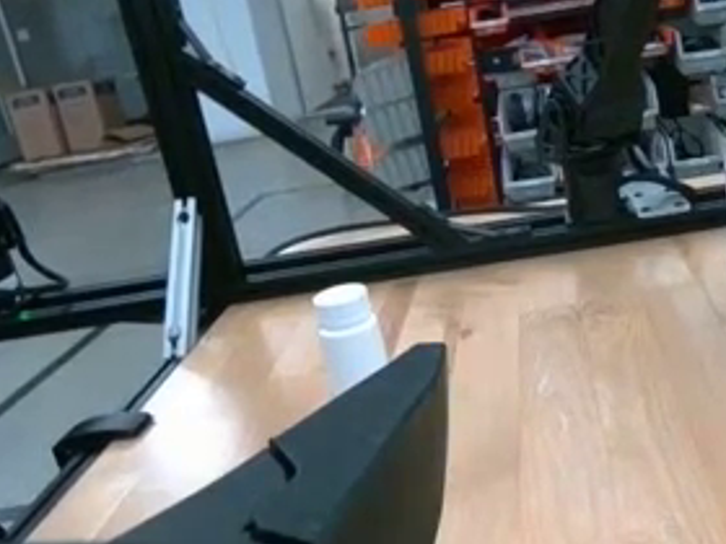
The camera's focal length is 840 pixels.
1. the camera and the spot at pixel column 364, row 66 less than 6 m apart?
yes
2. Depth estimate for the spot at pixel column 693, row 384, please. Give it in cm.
about 47.8 cm
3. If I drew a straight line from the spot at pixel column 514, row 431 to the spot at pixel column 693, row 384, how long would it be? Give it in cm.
about 11.1 cm
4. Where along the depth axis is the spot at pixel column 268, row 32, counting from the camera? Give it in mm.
about 5116 mm
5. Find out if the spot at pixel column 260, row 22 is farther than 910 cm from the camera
no
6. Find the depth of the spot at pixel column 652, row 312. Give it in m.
about 0.592 m
